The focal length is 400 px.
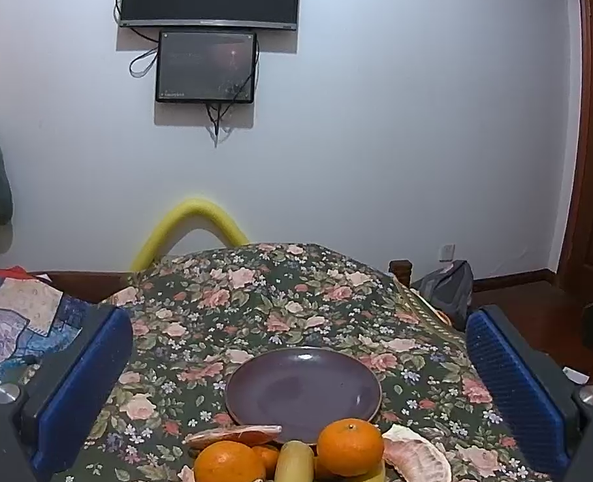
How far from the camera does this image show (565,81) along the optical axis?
1868mm

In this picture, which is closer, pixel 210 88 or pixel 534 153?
pixel 210 88

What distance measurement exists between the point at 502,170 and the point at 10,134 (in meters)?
2.442

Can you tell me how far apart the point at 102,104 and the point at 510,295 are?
235.0 cm

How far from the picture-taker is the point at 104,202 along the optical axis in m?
1.578

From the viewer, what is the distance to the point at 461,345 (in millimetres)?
630

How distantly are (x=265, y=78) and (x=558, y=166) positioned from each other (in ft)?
5.910

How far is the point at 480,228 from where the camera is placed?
2032mm

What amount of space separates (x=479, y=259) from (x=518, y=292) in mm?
374

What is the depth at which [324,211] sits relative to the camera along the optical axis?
70.87 inches

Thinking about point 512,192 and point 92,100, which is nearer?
point 92,100

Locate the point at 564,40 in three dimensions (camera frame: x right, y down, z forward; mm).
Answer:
(1620, -1145, 1785)

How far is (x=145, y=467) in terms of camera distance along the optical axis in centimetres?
33.4

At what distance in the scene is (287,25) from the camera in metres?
1.444

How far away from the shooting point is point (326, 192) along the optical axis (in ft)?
5.818

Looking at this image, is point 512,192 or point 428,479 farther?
point 512,192

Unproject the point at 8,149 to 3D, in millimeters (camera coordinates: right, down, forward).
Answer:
(-1272, -360, 1404)
